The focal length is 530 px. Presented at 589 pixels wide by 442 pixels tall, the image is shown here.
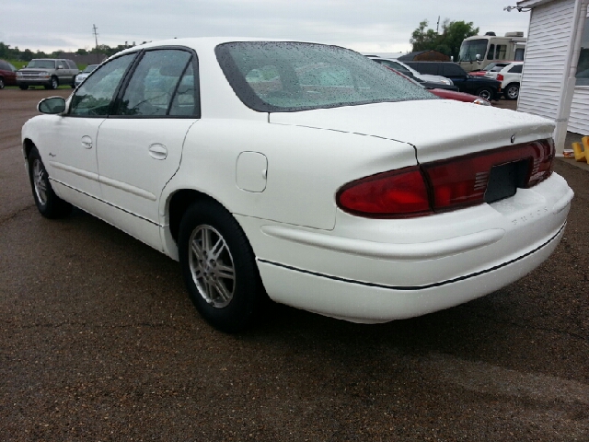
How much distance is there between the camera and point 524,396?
7.52ft

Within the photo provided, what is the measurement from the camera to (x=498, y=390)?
7.66 ft

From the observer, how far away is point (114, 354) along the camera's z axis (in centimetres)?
264

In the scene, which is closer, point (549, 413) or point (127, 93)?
point (549, 413)

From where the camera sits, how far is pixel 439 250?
6.49ft

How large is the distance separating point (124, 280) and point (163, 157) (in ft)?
3.73

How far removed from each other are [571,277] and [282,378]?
2240mm

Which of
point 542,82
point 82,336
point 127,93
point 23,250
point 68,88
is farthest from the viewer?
point 68,88

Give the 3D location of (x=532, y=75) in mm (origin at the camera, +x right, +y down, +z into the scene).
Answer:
(5870, -3576, 12984)

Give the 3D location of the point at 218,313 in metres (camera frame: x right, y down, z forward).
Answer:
(-0.40, 0.49, 2.76)

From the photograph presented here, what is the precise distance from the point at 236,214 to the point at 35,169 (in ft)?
10.7

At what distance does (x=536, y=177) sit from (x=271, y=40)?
167 centimetres

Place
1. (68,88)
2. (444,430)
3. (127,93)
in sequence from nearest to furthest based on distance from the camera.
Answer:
(444,430)
(127,93)
(68,88)

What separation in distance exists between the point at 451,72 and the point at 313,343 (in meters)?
17.6

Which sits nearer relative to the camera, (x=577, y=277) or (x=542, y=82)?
(x=577, y=277)

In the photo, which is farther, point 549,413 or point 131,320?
point 131,320

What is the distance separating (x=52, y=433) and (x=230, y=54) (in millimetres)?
1972

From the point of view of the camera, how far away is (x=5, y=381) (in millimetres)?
2408

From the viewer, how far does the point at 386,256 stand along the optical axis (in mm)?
1965

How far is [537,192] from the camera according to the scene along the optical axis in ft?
8.38

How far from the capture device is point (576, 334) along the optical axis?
2.79 m

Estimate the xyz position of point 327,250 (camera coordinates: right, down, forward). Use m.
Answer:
(0.13, 0.12, 2.09)

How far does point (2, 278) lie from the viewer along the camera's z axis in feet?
11.7
